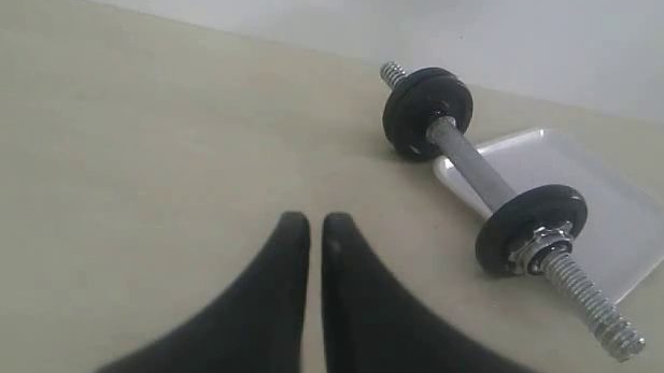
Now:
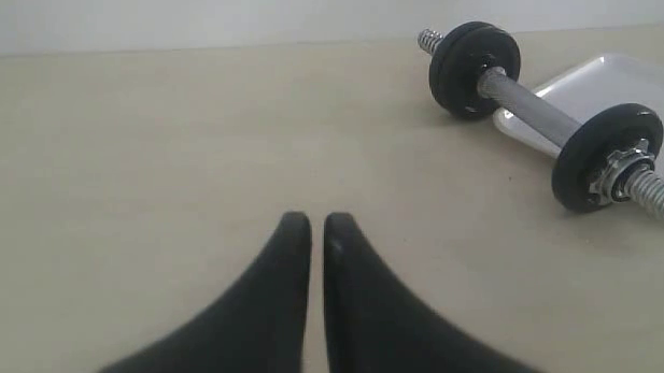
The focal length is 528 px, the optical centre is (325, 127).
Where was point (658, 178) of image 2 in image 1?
[573, 262]
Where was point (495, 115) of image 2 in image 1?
[436, 161]
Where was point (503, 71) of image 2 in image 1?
[453, 122]
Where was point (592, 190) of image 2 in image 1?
[511, 258]
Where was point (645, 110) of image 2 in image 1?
[576, 195]
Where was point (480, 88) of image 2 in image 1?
[429, 133]
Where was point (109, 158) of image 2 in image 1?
[34, 108]
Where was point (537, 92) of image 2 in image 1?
[478, 150]
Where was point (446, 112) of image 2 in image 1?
[391, 147]
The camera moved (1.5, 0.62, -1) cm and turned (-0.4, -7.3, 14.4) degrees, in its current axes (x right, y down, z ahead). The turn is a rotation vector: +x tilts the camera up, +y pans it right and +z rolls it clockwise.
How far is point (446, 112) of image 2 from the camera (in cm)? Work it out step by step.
Same point in image 1: (391, 147)
Lens distortion: small
Without the rotation = (391, 147) rotated by (0.4, 7.3, -14.4) degrees = (463, 118)
Parallax in x = 463 - 446 = 17 px
Pixels from centre = 463 - 325 = 138 px
Depth = (focal length · move right - pixels from centre · move ahead) / parallax = (528 · 1.5 - 138 · (-1)) / 17 = (792 - (-138)) / 17 = 930 / 17 = 54.7 cm
